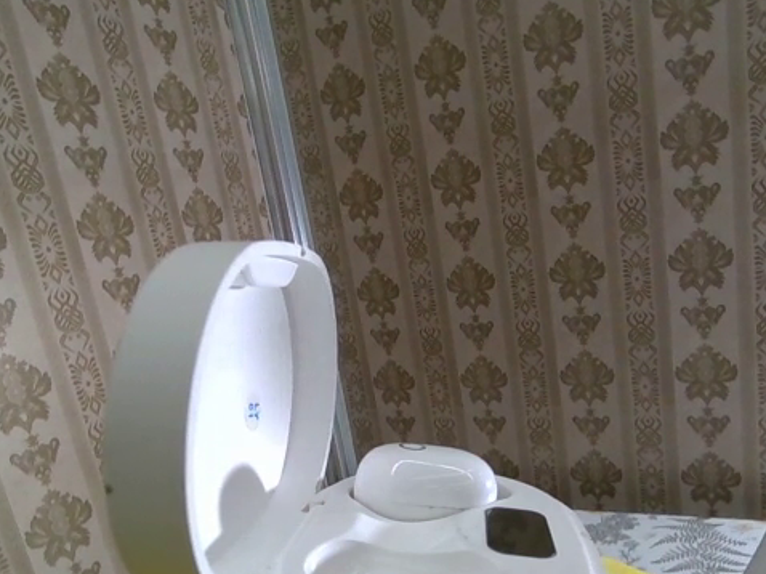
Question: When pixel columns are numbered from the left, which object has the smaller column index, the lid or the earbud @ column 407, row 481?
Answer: the lid

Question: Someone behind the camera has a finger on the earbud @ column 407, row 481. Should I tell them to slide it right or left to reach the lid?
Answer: left

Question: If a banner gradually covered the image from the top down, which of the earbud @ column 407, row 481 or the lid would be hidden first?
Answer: the lid

